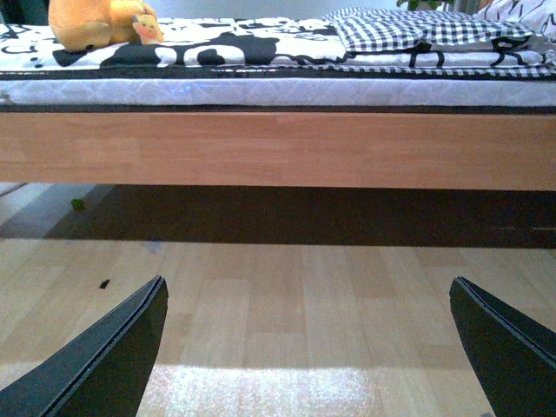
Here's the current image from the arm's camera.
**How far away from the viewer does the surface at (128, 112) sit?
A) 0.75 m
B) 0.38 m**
A

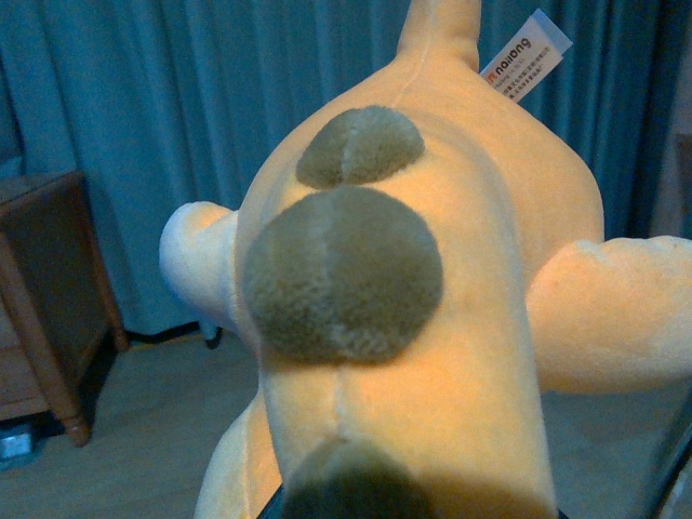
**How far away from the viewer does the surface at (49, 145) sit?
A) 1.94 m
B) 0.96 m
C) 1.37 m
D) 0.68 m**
B

